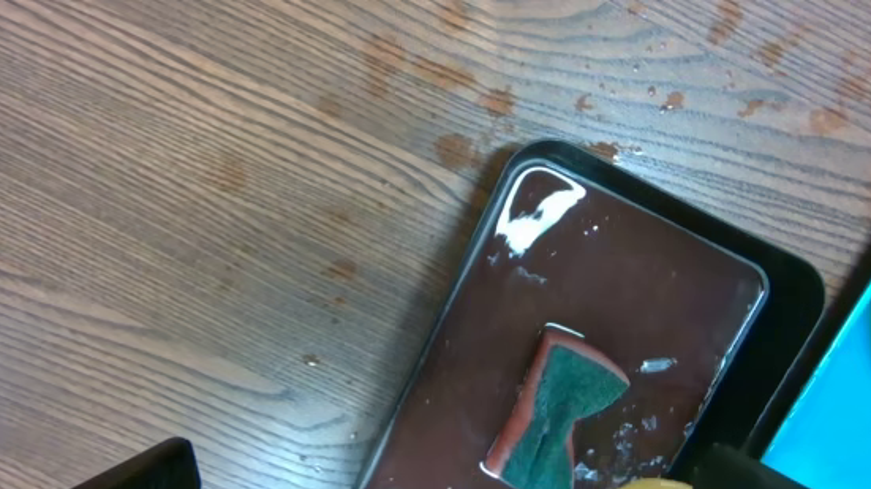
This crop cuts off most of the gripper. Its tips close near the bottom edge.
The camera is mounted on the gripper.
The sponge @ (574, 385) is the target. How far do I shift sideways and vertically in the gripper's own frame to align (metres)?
right: 0.072 m, then down: 0.106 m
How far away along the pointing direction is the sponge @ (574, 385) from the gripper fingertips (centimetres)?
about 16.5 cm
